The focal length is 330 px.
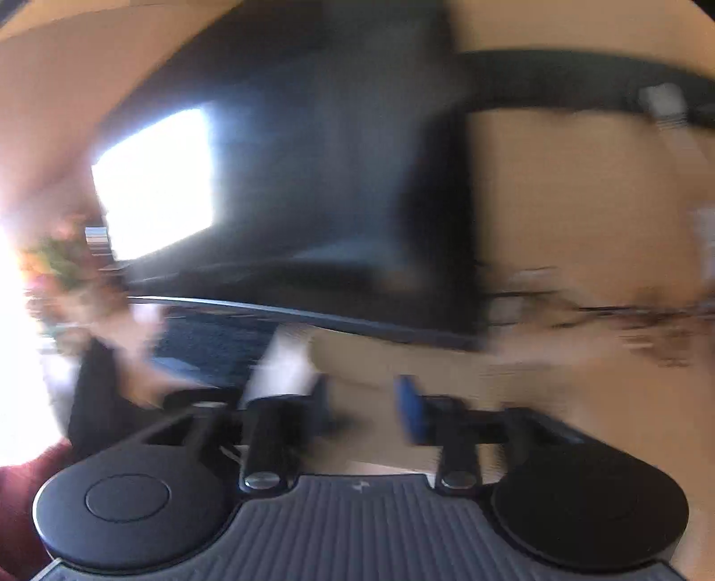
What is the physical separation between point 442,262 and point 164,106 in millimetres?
465

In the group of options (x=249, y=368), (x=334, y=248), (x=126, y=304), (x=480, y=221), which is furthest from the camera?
(x=126, y=304)

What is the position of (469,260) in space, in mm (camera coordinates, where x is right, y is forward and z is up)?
(91, 279, 39)

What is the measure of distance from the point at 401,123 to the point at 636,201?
34.8 cm

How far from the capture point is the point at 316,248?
358 millimetres

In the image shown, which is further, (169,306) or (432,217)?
(169,306)

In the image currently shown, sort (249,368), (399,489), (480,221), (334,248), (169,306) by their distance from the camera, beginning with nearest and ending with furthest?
(399,489) → (480,221) → (334,248) → (249,368) → (169,306)

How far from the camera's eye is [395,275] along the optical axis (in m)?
0.326

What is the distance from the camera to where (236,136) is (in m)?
0.336

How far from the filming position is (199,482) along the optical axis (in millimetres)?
51

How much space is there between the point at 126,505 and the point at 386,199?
0.951 ft

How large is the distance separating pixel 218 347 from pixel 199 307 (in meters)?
0.106

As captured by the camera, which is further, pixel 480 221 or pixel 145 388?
pixel 145 388

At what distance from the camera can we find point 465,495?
0.052 m

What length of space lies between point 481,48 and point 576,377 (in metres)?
0.441

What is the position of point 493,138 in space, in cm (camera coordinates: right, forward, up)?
(17.5, 38.8, 22.8)

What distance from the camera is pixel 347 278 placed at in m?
0.358

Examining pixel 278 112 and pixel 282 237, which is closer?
pixel 278 112

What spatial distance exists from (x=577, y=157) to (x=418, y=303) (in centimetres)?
29.9

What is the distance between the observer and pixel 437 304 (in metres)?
0.317

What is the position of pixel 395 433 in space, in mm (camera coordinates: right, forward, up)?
(36, 363, -147)

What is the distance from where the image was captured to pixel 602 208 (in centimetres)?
35.8

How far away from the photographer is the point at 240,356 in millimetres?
467
